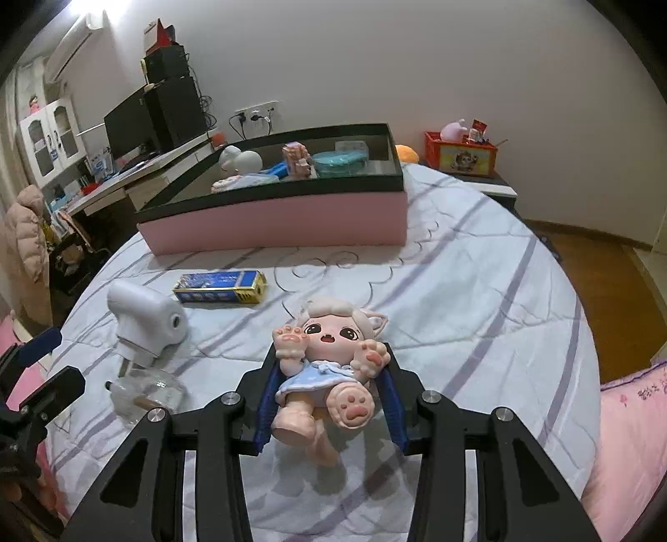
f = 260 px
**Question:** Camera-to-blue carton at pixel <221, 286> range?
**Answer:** 180 millimetres

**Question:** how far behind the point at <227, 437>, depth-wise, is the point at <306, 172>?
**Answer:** 226 millimetres

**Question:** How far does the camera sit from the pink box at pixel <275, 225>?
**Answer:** 209 millimetres

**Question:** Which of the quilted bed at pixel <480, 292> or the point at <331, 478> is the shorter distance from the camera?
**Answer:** The point at <331, 478>

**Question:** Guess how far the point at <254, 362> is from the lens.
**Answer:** 144 millimetres

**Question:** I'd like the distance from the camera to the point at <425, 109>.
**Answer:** 984 millimetres

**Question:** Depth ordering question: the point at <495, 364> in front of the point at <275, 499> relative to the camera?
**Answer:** No

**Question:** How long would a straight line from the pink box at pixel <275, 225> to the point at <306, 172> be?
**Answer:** 115 millimetres

